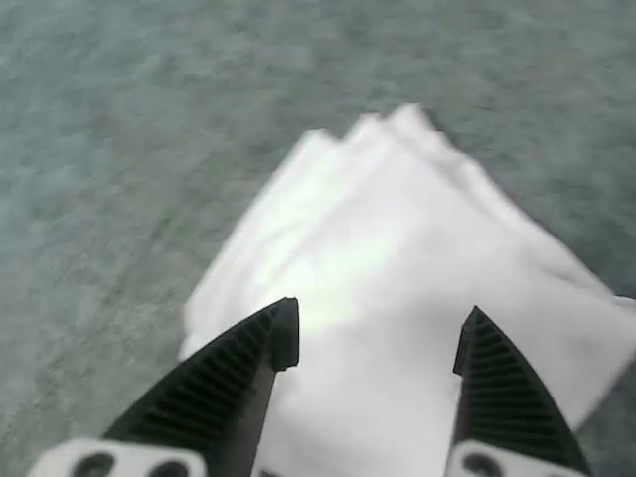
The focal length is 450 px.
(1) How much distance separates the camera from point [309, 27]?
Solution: 233mm
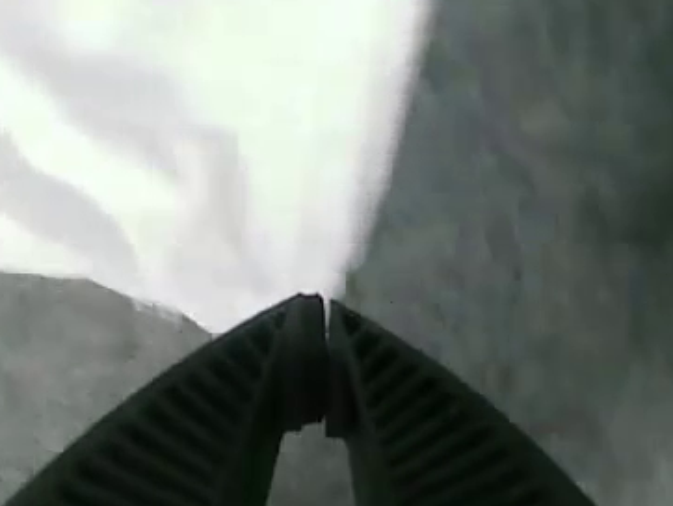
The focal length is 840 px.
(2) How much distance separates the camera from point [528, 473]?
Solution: 95mm
